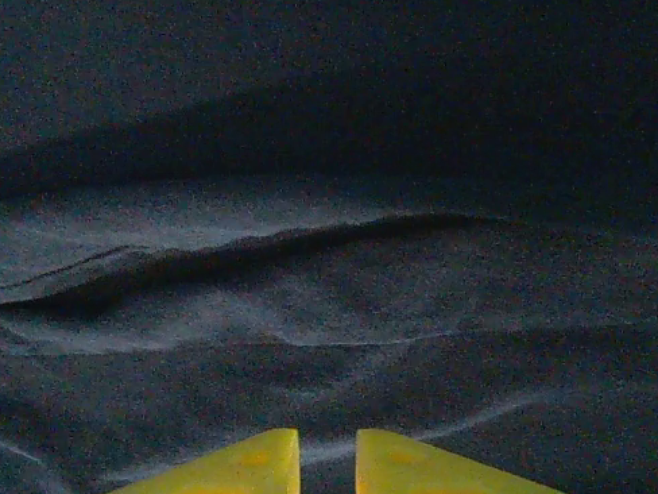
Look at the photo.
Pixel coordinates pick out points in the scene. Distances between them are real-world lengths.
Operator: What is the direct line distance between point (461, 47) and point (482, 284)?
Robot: Around 55 millimetres, point to point.
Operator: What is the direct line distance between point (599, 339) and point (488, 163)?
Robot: Around 52 millimetres, point to point.
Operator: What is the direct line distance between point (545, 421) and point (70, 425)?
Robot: Around 169 millimetres, point to point.
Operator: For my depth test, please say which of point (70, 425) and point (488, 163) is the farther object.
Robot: That would be point (70, 425).
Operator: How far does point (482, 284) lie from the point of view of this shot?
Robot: Roughly 129 millimetres.
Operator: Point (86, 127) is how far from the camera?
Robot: The camera is 153 millimetres from point (86, 127).
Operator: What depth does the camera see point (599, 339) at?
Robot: The camera is 131 millimetres from point (599, 339).
